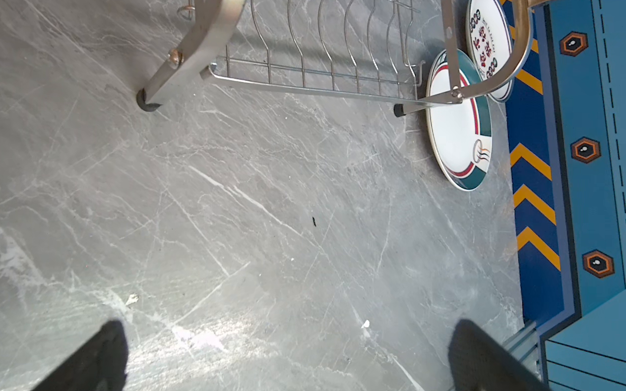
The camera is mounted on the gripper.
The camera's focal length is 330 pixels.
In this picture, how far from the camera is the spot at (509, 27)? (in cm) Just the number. 72.9
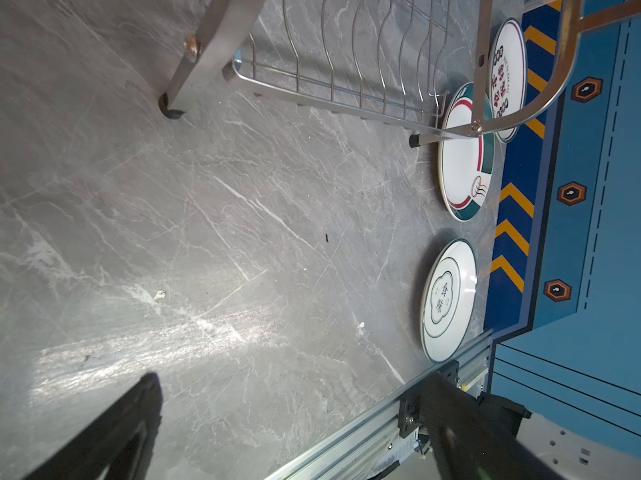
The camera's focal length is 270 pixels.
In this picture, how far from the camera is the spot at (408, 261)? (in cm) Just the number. 41.6
